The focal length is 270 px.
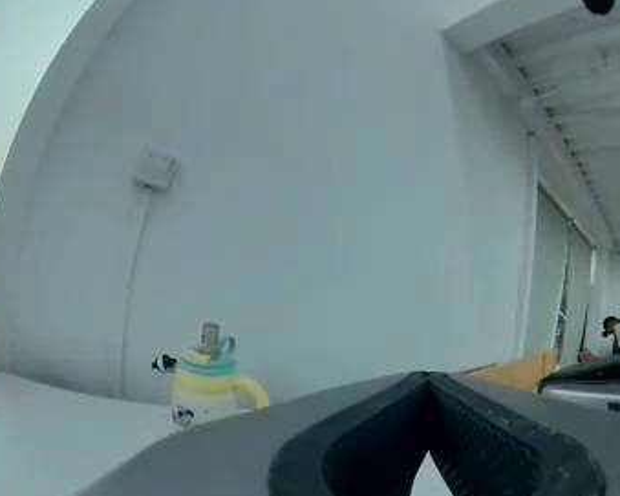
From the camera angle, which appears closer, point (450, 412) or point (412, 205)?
point (450, 412)

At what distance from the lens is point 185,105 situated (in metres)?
0.700

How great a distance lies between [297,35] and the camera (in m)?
0.802

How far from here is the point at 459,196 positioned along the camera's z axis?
1.136 m

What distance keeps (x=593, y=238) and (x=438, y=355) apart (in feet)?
13.110

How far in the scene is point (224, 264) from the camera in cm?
74.8

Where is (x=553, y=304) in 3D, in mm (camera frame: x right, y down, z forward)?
(2561, 670, 2169)

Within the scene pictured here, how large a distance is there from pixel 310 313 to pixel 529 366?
1.697m

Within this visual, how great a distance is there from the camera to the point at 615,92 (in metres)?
0.925

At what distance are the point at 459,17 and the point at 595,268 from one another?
4.511m

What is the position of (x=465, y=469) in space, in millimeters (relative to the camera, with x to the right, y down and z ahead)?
(46, 78, 69)

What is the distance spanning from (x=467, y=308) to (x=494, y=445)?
1.326m

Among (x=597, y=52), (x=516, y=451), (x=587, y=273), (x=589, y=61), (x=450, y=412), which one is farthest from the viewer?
(x=587, y=273)

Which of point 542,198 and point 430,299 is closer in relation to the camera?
point 430,299

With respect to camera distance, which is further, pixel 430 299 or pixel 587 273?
pixel 587 273

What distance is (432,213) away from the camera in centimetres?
105.3

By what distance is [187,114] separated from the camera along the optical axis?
0.703m

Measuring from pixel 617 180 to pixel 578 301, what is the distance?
1.964 metres

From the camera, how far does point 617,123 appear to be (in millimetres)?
1114

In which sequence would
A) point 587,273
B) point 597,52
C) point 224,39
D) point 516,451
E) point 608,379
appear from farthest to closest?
1. point 587,273
2. point 597,52
3. point 224,39
4. point 608,379
5. point 516,451

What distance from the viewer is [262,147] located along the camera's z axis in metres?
0.782

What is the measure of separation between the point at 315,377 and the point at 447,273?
2.301 feet

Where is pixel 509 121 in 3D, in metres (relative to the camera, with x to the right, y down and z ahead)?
(1.247, -0.869, 1.386)
